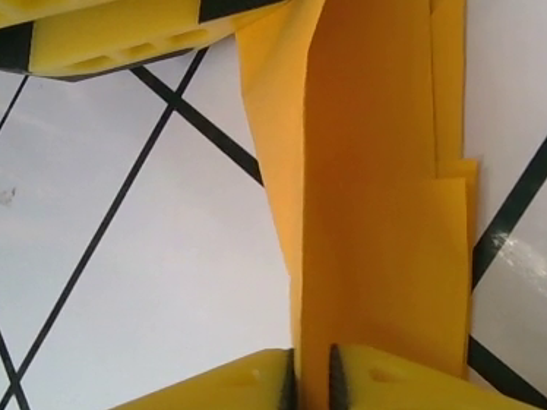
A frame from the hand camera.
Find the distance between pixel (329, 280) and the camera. 10.2 cm.
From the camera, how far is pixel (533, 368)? 8.7 cm.
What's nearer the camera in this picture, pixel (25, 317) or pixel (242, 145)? Pixel (242, 145).
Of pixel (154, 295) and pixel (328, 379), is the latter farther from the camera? No.
